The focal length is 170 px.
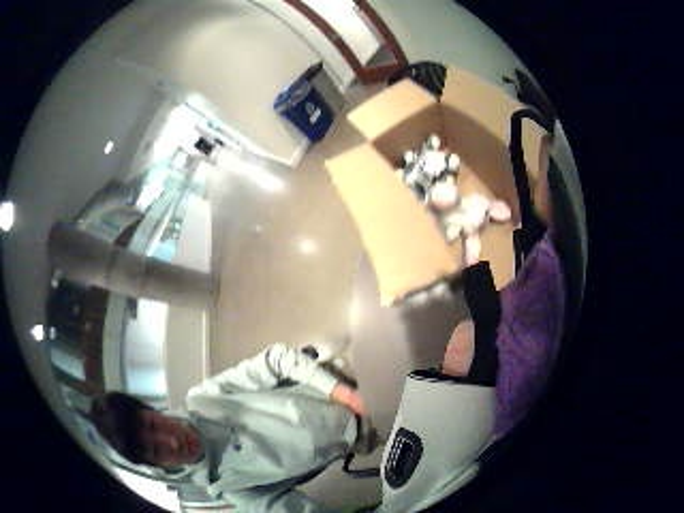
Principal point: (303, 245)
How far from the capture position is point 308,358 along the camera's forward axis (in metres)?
0.487

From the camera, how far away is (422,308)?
27.0cm

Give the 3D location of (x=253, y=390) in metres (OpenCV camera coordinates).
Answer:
(-0.168, 0.486, 0.423)

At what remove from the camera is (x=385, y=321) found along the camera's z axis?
0.308m

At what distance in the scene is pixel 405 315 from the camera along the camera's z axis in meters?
0.287

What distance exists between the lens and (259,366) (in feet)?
1.555

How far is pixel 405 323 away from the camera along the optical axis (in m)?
0.282

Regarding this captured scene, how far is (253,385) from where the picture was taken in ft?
1.409

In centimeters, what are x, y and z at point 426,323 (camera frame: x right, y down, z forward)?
(23.8, 15.3, 25.4)

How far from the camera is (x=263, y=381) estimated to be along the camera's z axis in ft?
1.484

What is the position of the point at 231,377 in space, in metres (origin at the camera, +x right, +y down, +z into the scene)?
(-0.250, 0.462, 0.448)

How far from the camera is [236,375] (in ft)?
1.488
